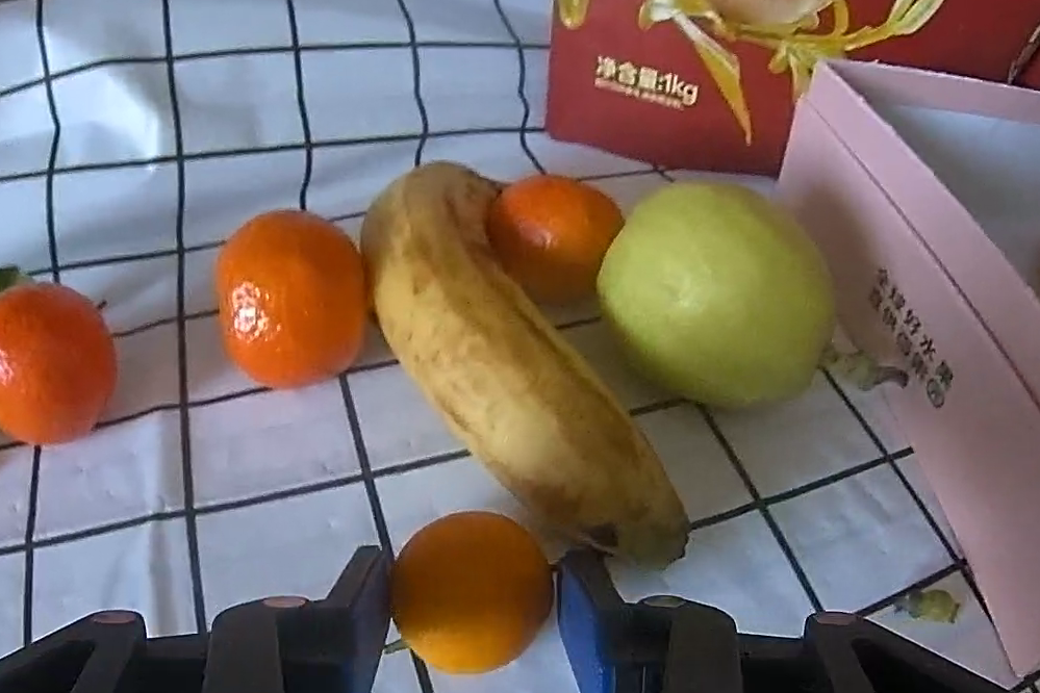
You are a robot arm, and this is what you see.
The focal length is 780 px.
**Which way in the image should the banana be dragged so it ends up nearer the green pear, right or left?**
right

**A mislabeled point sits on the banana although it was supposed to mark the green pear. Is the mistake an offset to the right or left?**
left

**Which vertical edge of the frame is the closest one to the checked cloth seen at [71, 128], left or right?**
left

